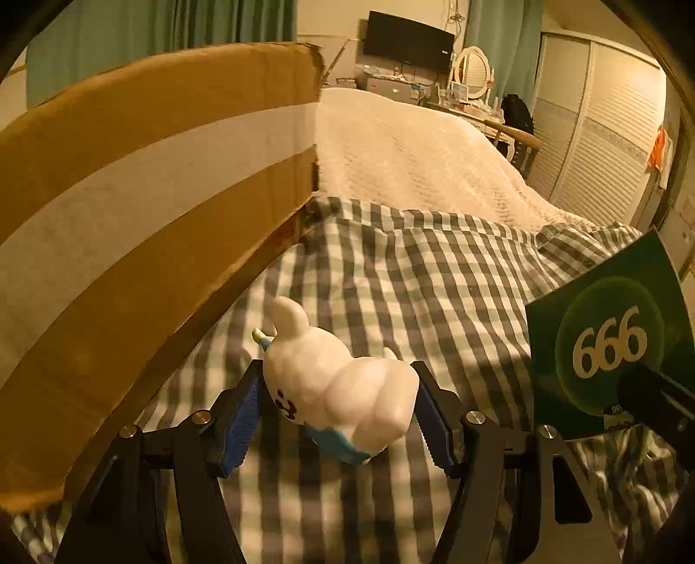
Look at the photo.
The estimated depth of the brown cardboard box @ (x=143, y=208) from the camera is 0.067 meters.
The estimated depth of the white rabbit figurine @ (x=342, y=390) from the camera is 0.084 meters.
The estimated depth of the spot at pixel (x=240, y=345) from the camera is 0.135 meters.
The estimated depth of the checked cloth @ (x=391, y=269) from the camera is 0.185 meters.
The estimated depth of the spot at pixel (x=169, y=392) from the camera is 0.119 meters.
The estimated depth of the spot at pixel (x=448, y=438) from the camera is 0.071 meters.
